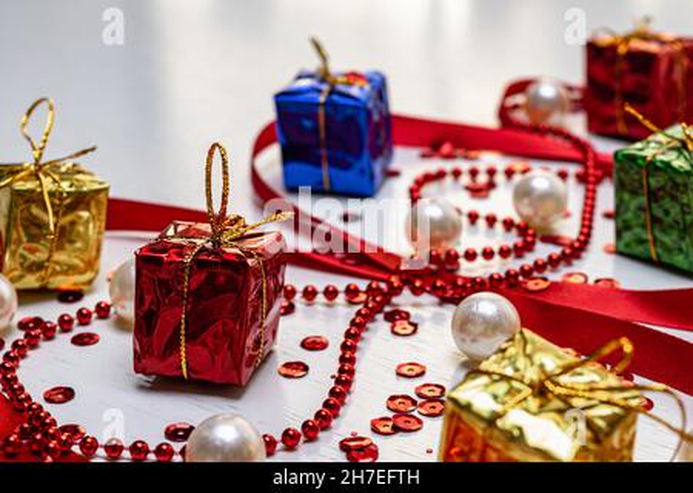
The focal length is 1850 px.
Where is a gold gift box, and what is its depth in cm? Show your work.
Pixel: (539, 409)
Edges: (445, 410), (641, 404)
Size in the image = √((641 − 445)² + (410 − 404)²) = 196 px
Real size ≈ 3.0 cm
Distance from the camera = focal length × real size / size in the image = 1850 × 3.0 / 196 = 28.3 cm
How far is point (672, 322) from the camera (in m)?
0.344
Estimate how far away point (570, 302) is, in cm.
35.2
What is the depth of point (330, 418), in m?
0.315
